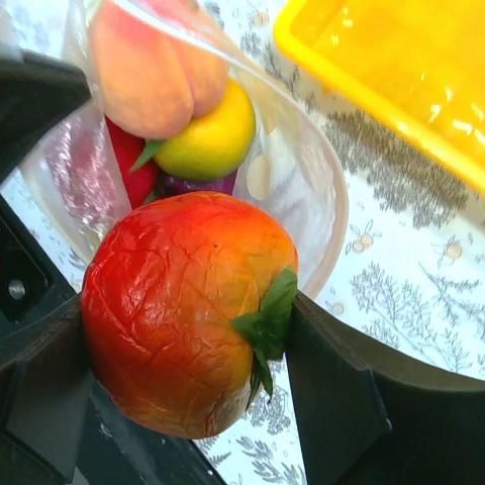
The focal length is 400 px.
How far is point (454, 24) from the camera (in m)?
0.287
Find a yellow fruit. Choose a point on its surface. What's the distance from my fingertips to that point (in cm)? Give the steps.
Where the fingertips would meet: pixel (192, 298), depth ≈ 14.9 cm
Yellow fruit: pixel (210, 149), depth ≈ 21.3 cm
Ahead = object depth − fingertip depth = 21.3 − 14.9 = 6.4 cm
Right of the fingertips ≈ 0.9 cm
Down from the fingertips ≈ -7.2 cm
Distance = √(ahead² + right² + down²) = √(6.4² + 0.9² + (-7.2)²) = 9.7 cm
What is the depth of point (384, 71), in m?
0.302
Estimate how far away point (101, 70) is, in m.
0.182
